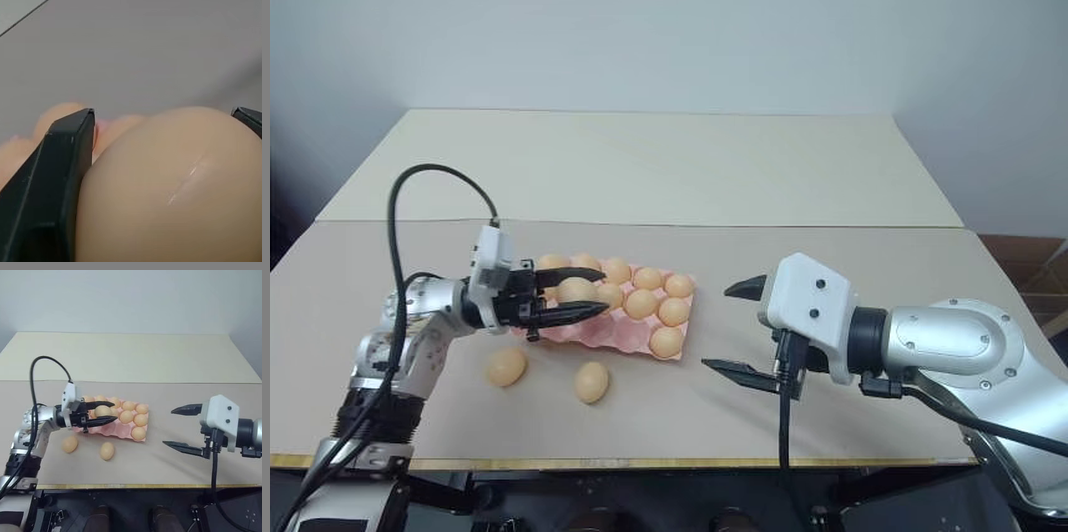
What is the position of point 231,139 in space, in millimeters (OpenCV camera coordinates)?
(20, 2, 72)

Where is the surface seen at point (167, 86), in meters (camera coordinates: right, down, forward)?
(0.033, -0.041, 0.329)

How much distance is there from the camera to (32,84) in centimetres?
32.7

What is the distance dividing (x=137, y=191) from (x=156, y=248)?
0.033 feet

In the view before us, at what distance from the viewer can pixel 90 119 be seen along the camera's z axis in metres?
0.09

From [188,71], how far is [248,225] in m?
0.30

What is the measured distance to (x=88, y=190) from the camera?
7.2 centimetres

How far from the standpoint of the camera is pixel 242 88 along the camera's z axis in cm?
32.7

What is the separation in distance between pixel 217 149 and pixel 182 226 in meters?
0.02

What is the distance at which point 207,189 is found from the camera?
0.07 meters

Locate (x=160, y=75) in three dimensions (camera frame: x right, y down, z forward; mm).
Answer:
(27, -54, 344)

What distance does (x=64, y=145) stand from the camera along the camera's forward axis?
77mm

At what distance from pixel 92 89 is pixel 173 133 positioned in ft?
0.83

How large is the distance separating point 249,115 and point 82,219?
4.7 cm

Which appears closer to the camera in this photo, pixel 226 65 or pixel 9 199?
pixel 9 199

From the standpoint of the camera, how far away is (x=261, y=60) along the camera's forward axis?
0.37 metres

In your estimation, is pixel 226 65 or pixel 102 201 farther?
pixel 226 65

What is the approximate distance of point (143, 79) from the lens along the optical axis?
33.7 centimetres

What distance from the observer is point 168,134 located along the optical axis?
0.07m
